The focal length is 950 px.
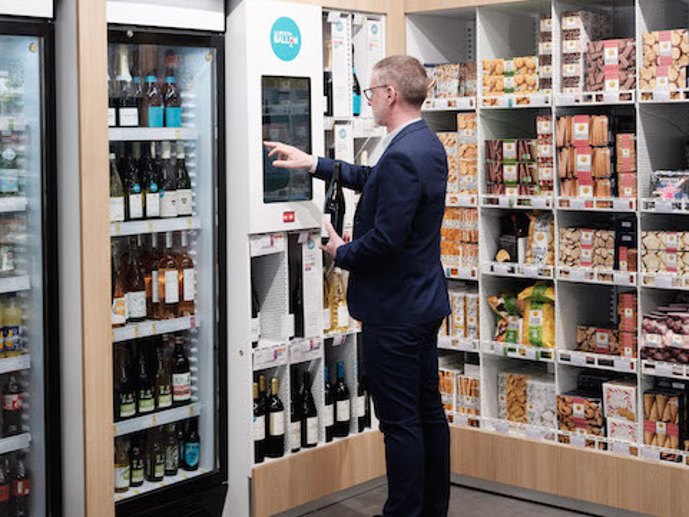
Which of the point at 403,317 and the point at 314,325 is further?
the point at 314,325

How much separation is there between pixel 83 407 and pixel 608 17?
3.31 meters

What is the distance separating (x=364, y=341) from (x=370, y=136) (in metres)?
1.37

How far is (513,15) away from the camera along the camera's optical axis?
5.46 metres

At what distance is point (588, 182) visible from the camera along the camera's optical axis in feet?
15.8

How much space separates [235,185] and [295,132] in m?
0.43

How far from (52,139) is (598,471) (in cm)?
308

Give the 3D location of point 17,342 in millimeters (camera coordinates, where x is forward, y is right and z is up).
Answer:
(4000, -1359, -352)

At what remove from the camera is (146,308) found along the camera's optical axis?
4497 millimetres

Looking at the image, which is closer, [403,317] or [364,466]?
[403,317]

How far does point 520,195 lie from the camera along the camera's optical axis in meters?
5.05

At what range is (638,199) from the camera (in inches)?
181

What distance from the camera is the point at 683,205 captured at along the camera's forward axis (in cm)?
442

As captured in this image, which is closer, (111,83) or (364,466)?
(111,83)

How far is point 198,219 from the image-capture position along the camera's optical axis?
14.7 ft

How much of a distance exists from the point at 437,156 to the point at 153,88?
1.36 meters

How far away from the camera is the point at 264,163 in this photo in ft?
14.9

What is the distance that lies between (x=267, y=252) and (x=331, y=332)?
0.67m

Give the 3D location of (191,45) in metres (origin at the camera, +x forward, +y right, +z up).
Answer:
(4.38, -0.70, 0.98)

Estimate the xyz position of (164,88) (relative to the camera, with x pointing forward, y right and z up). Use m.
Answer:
(4.44, -0.84, 0.79)

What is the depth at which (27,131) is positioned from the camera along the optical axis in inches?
154
